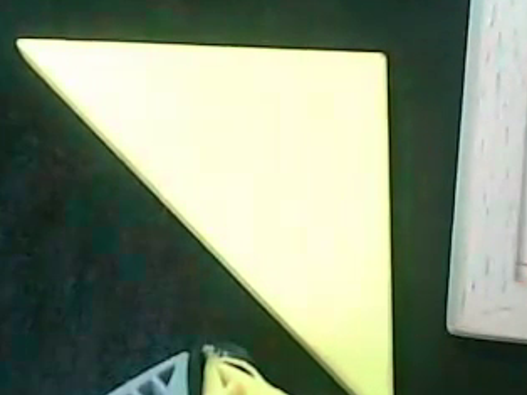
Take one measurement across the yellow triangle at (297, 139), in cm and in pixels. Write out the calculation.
Actual span ~ 4.9 cm
Endpoints: (198, 237), (384, 55)
Span in pixels = sqrt((384 - 198)**2 + (237 - 55)**2) = 260 px
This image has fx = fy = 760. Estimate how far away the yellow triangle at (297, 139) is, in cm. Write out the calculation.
Depth = focal length * actual span / span in pixels = 760 * 4.9 / 260 = 14.3 cm
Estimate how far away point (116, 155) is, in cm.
14.2
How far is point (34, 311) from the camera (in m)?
0.138
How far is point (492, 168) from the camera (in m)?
0.141
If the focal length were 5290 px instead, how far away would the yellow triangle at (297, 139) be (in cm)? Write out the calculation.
Depth = focal length * actual span / span in pixels = 5290 * 4.9 / 260 = 99.7 cm
